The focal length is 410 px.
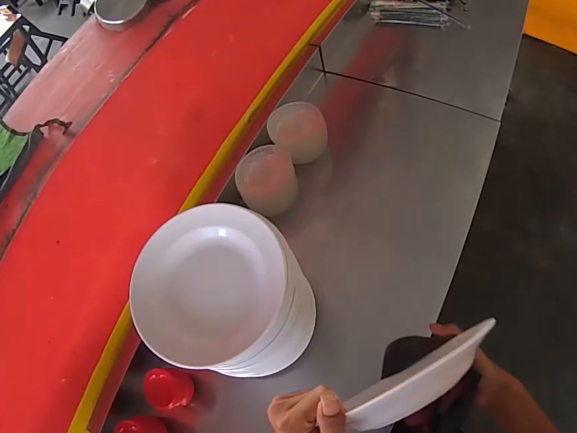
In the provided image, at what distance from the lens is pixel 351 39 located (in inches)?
43.83

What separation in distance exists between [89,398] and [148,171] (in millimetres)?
429

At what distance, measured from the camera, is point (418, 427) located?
47.4 centimetres

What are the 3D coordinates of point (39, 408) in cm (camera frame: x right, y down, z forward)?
(-43.5, 30.6, 54.1)

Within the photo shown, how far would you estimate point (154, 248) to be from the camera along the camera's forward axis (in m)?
0.550

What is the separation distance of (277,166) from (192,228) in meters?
0.305

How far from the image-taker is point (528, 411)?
0.368 metres

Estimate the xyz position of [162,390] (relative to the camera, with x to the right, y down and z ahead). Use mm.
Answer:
(-225, 292, 637)

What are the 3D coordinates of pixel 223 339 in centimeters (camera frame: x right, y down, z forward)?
(-8.2, 14.8, 48.1)

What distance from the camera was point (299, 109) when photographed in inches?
33.84

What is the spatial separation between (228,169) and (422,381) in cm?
62.4

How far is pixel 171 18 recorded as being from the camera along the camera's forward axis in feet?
1.977

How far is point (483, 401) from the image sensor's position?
0.427m

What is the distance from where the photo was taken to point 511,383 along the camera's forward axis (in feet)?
1.274

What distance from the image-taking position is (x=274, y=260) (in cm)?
50.4
